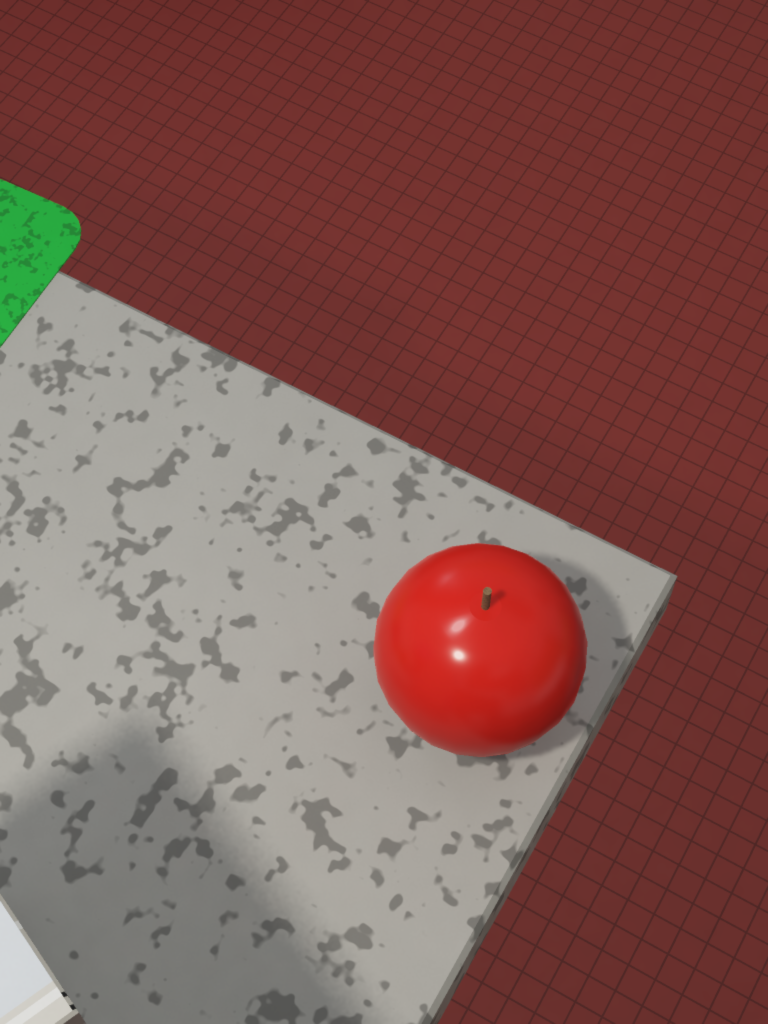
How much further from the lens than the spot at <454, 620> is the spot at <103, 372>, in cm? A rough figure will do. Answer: 11
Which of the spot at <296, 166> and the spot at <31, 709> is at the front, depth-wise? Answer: spot at <31, 709>
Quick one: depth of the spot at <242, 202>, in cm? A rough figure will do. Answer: 185
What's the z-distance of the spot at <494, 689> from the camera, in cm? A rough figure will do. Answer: 49
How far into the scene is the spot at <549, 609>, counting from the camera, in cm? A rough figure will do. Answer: 50
